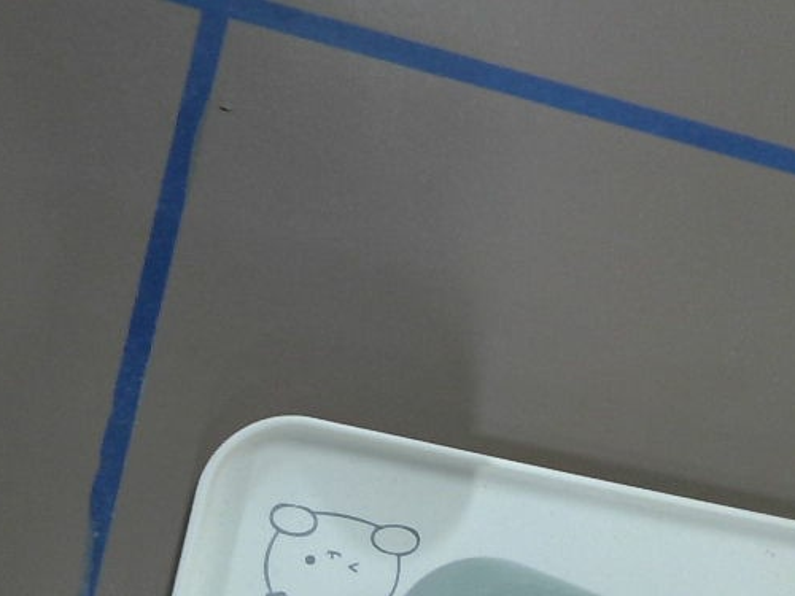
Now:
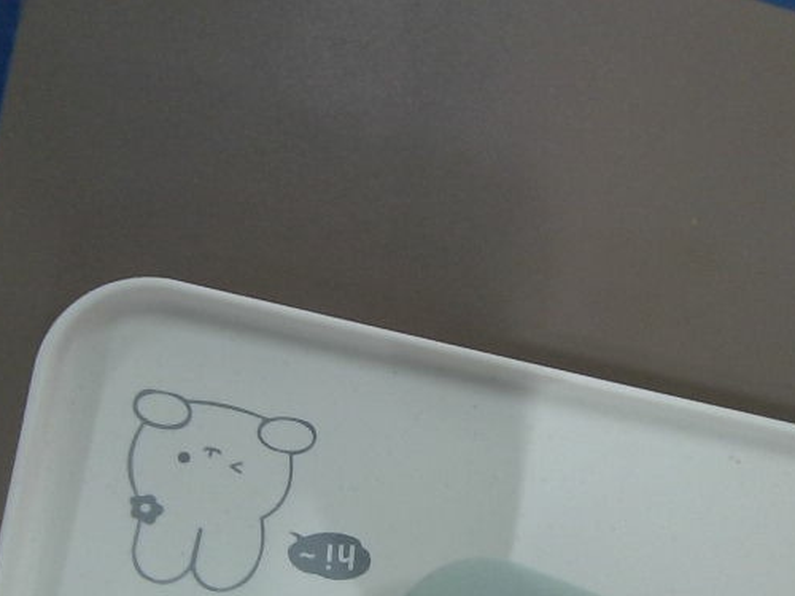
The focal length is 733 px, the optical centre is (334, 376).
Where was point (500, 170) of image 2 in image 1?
[570, 317]
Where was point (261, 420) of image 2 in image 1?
[374, 527]
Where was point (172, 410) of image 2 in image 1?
[301, 521]
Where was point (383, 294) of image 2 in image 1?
[475, 421]
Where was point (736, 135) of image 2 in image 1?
[765, 283]
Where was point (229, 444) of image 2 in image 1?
[348, 548]
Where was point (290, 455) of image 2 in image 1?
[397, 556]
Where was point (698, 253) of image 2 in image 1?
[734, 381]
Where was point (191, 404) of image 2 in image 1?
[317, 515]
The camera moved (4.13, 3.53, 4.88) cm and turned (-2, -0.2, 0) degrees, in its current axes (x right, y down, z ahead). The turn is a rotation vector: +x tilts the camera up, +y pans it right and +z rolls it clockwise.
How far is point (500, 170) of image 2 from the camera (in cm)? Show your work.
Match in image 1: (570, 317)
Lens distortion: small
With the camera's turn undone = (570, 317) rotated by (2, 0.2, 0) degrees = (574, 291)
Parallax in y = 291 - 170 = 121 px
Pixels from centre = 291 - 376 = -85 px
Depth = (focal length * move down - pixels from centre * move ahead) / parallax = (733 * 3.53 - (-85) * 4.88) / 121 = (2587.49 - (-414.8)) / 121 = 3002.29 / 121 = 24.8 cm
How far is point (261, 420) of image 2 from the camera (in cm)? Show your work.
Match in image 1: (374, 527)
Lens distortion: small
With the camera's turn undone = (374, 527) rotated by (2, 0.2, 0) degrees = (376, 501)
Parallax in x = 376 - 261 = 115 px
Pixels from centre = 376 - 334 = 42 px
Depth = (focal length * move right - pixels from centre * move ahead) / parallax = (733 * 4.13 - 42 * 4.88) / 115 = (3027.29 - 204.96) / 115 = 2822.33 / 115 = 24.5 cm
